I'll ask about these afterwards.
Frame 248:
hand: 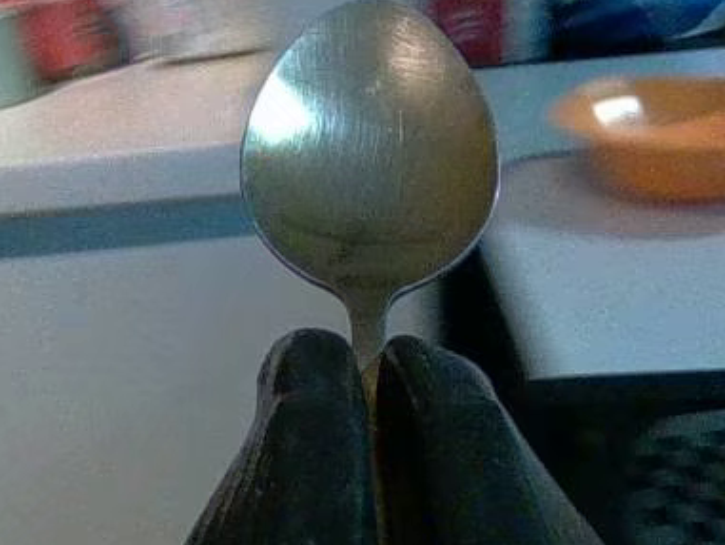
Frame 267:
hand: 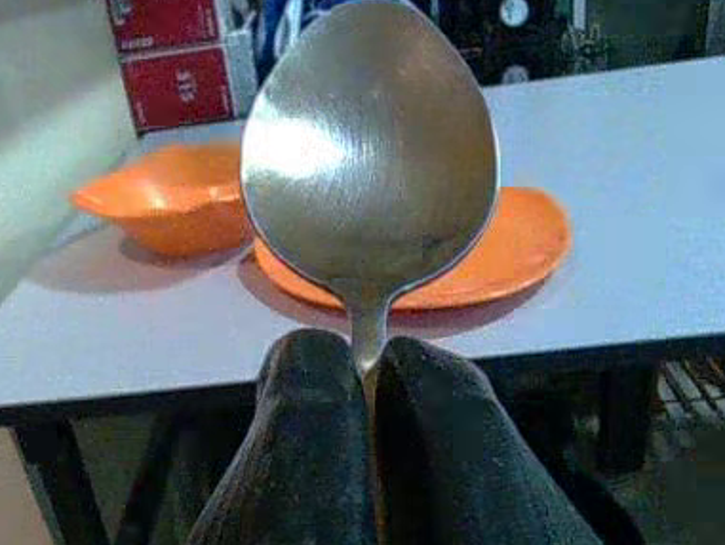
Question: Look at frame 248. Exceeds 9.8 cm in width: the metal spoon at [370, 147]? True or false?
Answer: false

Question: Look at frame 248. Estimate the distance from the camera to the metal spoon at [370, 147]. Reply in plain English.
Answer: Approximately 12.3 cm.

